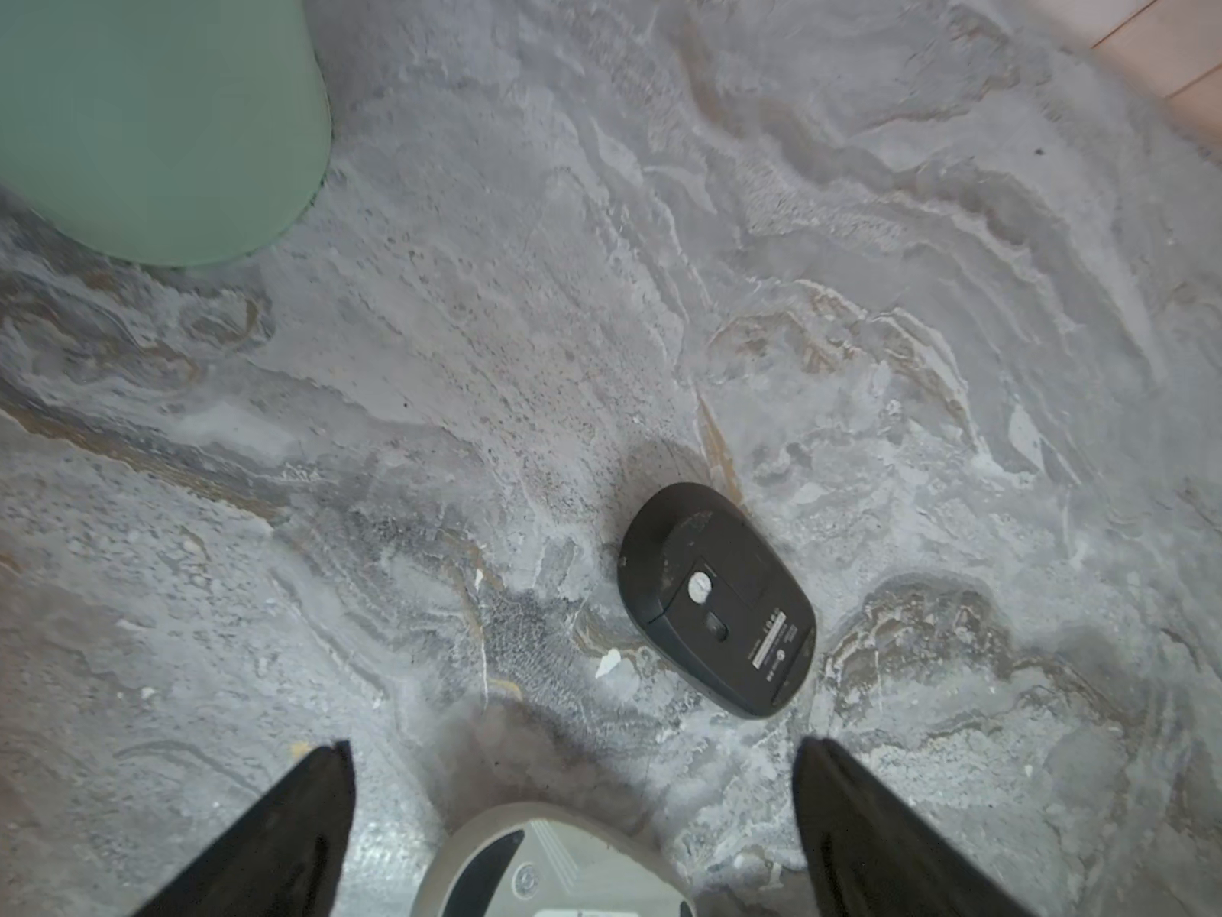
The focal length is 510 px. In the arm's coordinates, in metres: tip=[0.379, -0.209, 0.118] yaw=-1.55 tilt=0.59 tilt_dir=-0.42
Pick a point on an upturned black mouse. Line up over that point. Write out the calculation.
Upturned black mouse: pixel (718, 590)
Going straight down, the gripper lands at: (497, 628)
Offset right in the image ≈ 0.076 m
Offset up in the image ≈ 0.015 m
Image right, in the arm's axes = (cos(yaw), sin(yaw)) = (cos(-1.55), sin(-1.55)) = (0.021, -1.000)
Image up, in the arm's axes = (-sin(yaw), cos(yaw)) = (1.000, 0.021)
Move = offset right × image right + offset up × image up = 0.076 × (0.021, -1.000) + 0.015 × (1.000, 0.021) = (0.017, -0.076) m
Target = tip + move = (0.379, -0.209) + (0.017, -0.076) = (0.396, -0.285) m
Distance to move = √(0.017² + (-0.076)²) = 0.078 m
Already lined up (within 0.02 m)? 0.078 ≥ 0.02, so no
